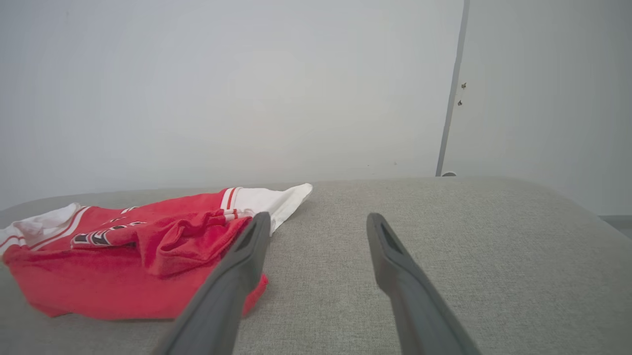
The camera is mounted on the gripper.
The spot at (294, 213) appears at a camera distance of 33 cm.
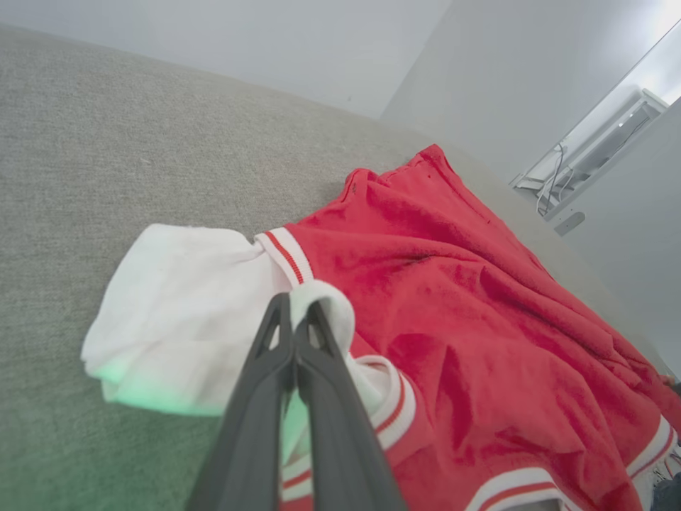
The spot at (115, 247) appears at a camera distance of 13 cm.
